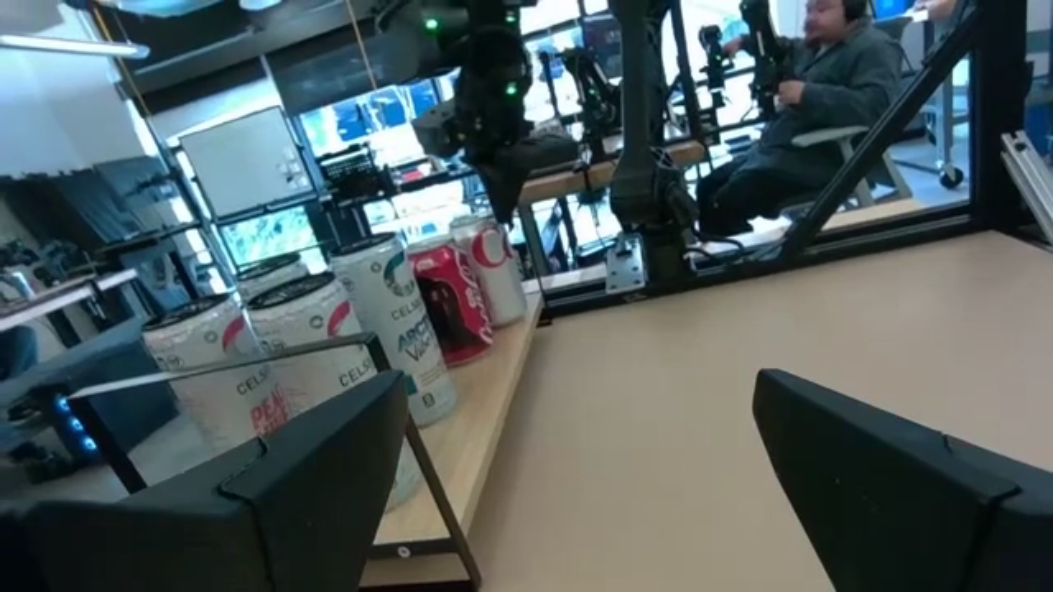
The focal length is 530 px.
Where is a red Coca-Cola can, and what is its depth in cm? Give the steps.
Position in the image: (454, 303)
Edges: (432, 239), (474, 357)
Apparent span = sqrt((474 - 432)^2 + (357 - 239)^2) = 125 px
True span: about 12.3 cm
Depth = focal length * true span / apparent span = 530 * 12.3 / 125 = 52.2 cm
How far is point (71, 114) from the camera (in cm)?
359.4
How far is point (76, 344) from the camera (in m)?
3.355
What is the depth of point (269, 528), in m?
0.062
